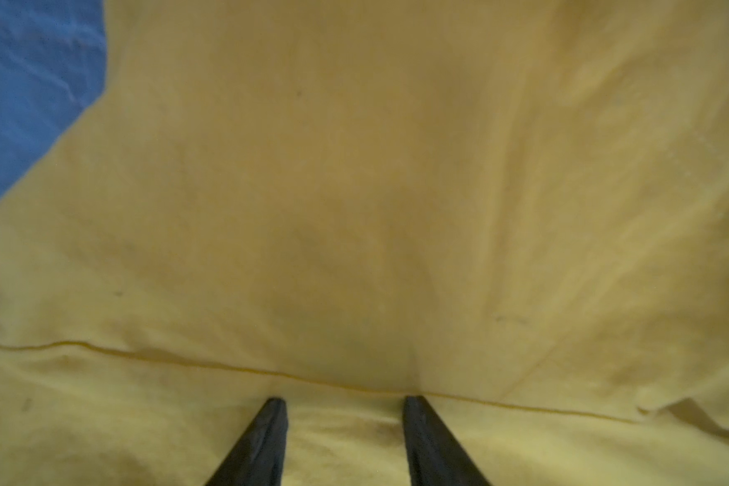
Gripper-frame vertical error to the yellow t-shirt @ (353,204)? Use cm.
up by 6 centimetres

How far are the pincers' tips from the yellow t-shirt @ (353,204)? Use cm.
approximately 6 centimetres

